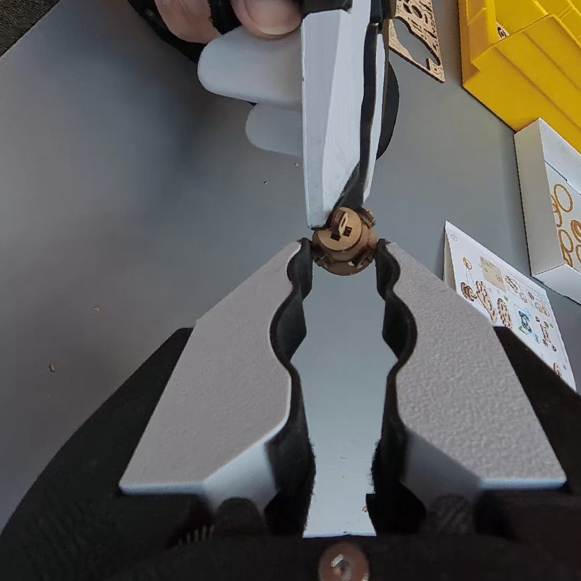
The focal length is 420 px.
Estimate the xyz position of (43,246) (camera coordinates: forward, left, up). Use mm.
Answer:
(181, 94, 18)

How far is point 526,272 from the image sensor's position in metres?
0.362

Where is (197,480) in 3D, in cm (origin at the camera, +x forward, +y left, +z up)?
(6.7, 1.3, -2.9)

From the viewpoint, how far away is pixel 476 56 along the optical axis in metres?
0.372

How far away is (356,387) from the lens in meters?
0.230

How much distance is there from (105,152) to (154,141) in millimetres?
24

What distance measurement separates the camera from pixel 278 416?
0.075 meters

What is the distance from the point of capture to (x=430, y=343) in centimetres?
8.6

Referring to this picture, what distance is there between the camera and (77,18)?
0.718ft

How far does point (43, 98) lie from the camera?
0.652 ft

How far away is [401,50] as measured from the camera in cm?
36.3

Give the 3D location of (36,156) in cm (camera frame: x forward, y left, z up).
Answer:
(19.0, 10.2, 5.6)

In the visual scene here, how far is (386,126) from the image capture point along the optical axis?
29.2cm
